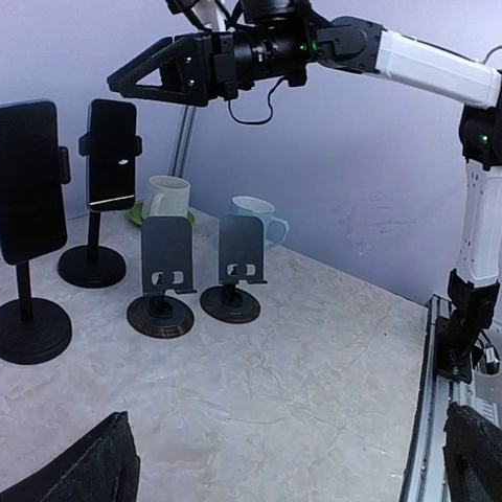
Along the line the hand is pointing, how far ahead of the fingertips does the phone at x=23, y=162 lie? Answer: 20.7 cm.
Align with the phone at x=23, y=162: left or right? Answer: For the phone at x=23, y=162, it's left.
